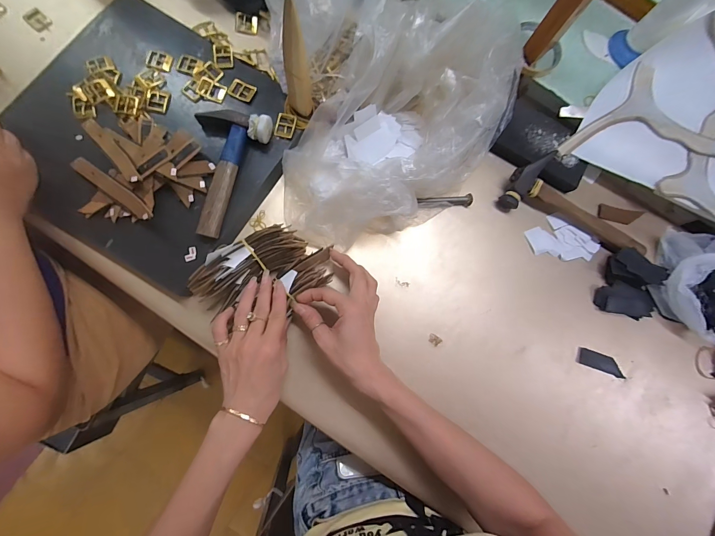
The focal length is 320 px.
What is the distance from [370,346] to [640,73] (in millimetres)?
543

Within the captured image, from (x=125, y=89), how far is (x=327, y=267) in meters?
0.34

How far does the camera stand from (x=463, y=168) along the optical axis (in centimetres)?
42.0

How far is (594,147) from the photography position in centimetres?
45.8

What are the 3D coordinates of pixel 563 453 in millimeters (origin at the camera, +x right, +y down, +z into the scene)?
(266, 240, 413)

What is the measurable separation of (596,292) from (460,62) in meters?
0.36

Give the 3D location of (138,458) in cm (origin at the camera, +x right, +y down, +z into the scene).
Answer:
(-68.5, 59.6, 99.8)

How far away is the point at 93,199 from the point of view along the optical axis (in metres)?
0.38

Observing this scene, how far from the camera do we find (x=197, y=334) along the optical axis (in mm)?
393

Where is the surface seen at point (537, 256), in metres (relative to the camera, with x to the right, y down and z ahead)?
(0.256, -0.016, 0.453)

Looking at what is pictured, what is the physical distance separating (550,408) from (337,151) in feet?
1.45

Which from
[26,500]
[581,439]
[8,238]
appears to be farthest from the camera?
[26,500]

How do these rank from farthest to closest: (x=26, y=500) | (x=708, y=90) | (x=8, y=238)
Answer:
1. (x=26, y=500)
2. (x=708, y=90)
3. (x=8, y=238)

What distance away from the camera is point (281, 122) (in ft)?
1.37

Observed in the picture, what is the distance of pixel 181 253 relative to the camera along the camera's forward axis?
0.38 meters

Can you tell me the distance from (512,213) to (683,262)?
0.798ft

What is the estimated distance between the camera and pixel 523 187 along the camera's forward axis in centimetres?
44.1

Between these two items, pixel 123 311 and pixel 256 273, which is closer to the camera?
pixel 256 273

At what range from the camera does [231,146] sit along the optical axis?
1.283 feet

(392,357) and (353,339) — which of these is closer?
(353,339)

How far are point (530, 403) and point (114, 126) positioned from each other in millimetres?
634

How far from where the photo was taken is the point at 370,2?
1.132 feet

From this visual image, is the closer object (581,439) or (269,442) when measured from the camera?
(581,439)
